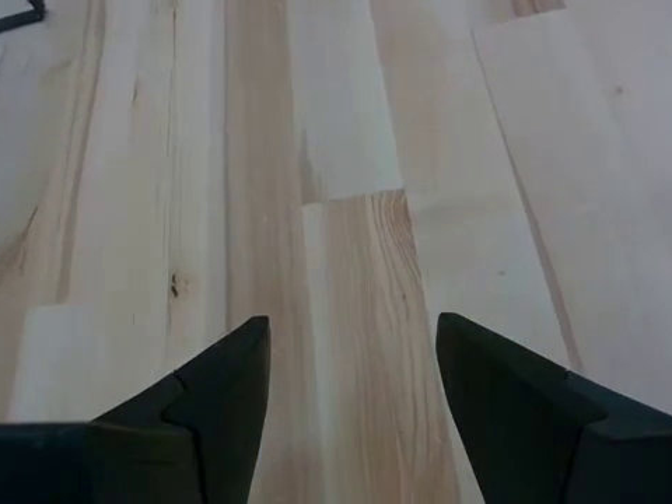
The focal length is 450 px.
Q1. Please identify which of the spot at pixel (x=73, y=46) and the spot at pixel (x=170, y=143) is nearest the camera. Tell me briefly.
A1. Pretty sure it's the spot at pixel (x=170, y=143).

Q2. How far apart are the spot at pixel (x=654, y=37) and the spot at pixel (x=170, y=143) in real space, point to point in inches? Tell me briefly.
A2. Straight line: 8.8 in.

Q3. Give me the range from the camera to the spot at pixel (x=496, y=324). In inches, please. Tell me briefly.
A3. I'd say 6.5 in.

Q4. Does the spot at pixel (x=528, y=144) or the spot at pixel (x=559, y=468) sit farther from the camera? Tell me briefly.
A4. That would be the spot at pixel (x=528, y=144).

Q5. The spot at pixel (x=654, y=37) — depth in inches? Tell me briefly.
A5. Somewhere near 7.9 in.

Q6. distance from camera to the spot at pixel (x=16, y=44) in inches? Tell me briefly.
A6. It's about 10.9 in away.

